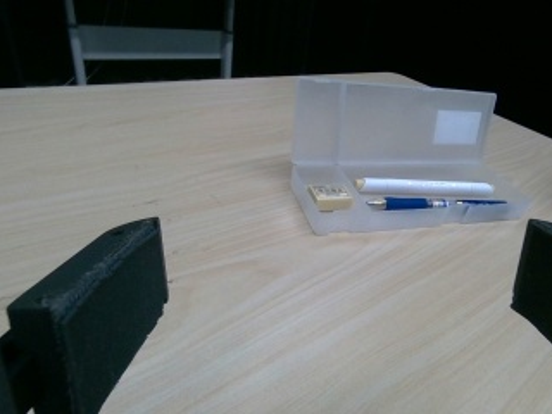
Which lies at a shorter distance from the camera: the small yellowish eraser near <330, 197> or the spot at <247, 61>?
The small yellowish eraser near <330, 197>.
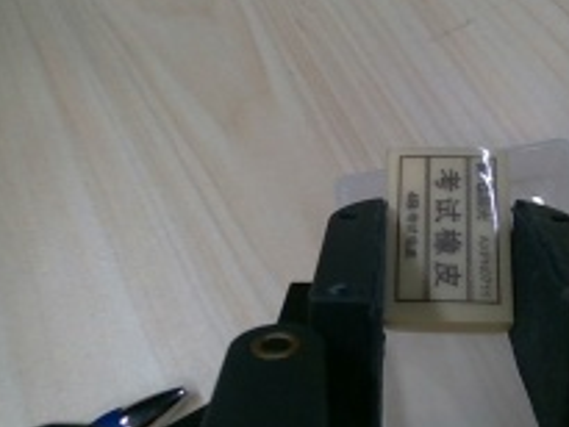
Which lies at a shorter distance from the camera: the small cream eraser near <445, 239> or the spot at <531, 195>?
The small cream eraser near <445, 239>.
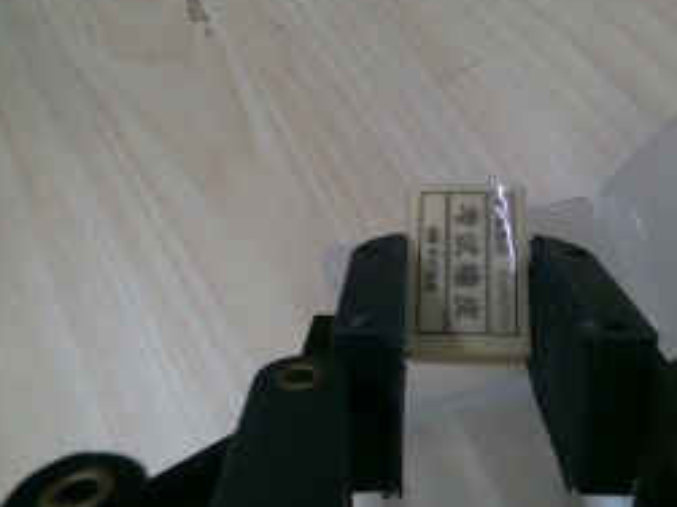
Which lies at a shorter distance from the camera: the small cream eraser near <465, 254> or the spot at <66, 284>?
The small cream eraser near <465, 254>.
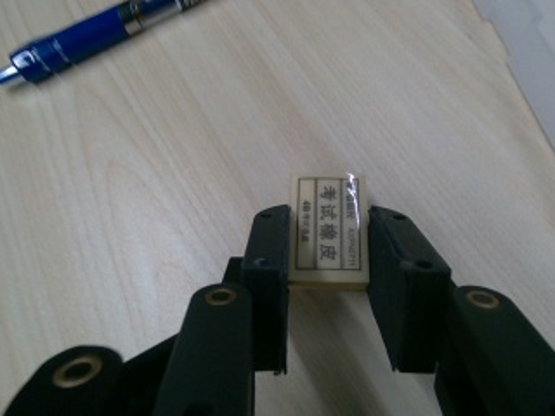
Which lies at a shorter distance from the camera: the blue pen near <87, 40> or the small cream eraser near <326, 215>?
The small cream eraser.
